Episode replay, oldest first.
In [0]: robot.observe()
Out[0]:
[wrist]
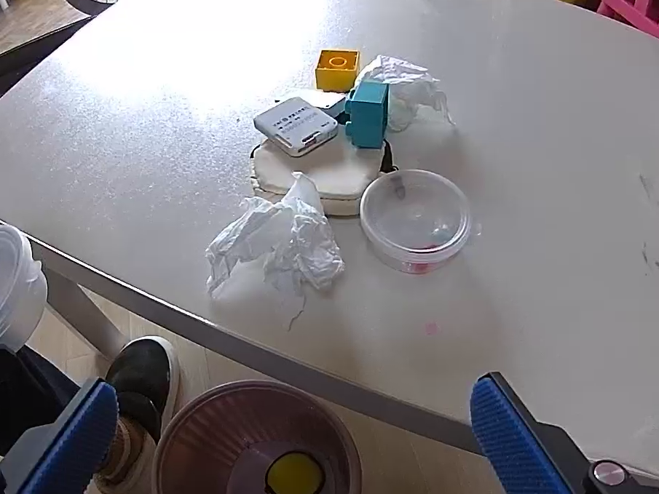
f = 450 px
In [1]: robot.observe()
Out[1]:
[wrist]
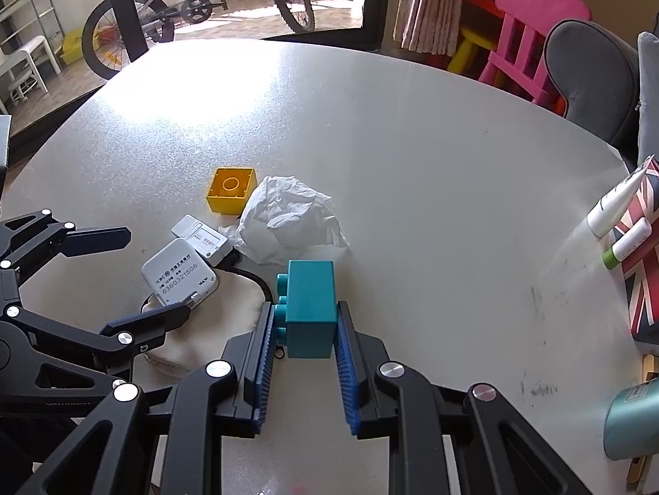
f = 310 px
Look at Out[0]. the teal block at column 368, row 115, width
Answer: Around 2.7 cm
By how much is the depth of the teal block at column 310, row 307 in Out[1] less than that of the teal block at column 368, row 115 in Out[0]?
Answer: 14.4 cm
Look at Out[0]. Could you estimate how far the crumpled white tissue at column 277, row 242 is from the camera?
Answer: Around 22.8 cm
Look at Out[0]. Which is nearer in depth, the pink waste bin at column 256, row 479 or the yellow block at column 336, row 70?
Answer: The yellow block
